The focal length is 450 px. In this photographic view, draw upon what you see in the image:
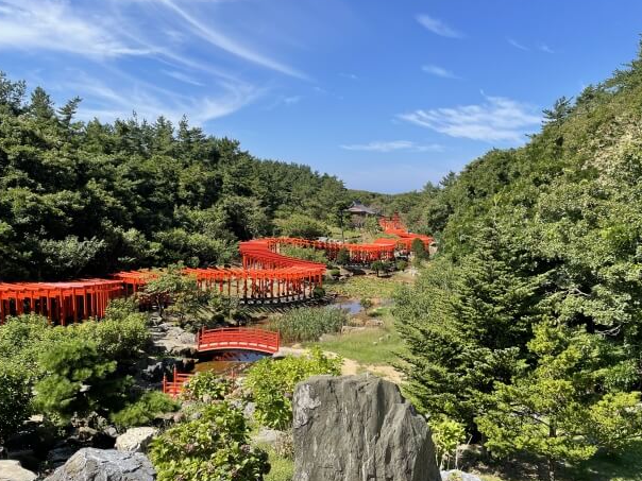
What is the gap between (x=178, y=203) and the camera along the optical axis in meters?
35.6

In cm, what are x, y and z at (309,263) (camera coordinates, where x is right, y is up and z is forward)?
(-70, -148, 2823)

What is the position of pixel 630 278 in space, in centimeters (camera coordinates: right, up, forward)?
(517, -64, 740)

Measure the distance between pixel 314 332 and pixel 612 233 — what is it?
1282cm

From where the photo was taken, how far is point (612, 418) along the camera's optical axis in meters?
5.80

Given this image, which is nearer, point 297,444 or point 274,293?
point 297,444

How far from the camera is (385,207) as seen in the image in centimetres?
7861

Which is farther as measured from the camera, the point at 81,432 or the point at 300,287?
the point at 300,287

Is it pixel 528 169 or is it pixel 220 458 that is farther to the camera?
pixel 528 169

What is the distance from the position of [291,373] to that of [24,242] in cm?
1585

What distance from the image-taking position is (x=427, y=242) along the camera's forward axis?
140 feet

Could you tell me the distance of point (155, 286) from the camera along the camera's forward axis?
18.3m

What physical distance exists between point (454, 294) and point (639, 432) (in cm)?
357

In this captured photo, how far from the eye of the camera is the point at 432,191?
73.6 meters

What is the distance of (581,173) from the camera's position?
16.2 metres

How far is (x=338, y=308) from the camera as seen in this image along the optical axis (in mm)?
23416

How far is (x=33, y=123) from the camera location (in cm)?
2453

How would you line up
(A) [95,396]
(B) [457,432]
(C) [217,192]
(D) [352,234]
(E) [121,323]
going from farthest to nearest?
(D) [352,234] → (C) [217,192] → (E) [121,323] → (A) [95,396] → (B) [457,432]

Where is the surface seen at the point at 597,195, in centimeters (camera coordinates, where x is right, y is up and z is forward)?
(733, 118, 1174)

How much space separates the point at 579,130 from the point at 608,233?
1913cm

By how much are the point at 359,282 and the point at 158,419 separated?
2315 cm

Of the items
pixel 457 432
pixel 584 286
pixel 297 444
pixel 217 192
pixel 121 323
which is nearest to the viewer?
pixel 297 444

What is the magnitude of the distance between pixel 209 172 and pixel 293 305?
21.8 m
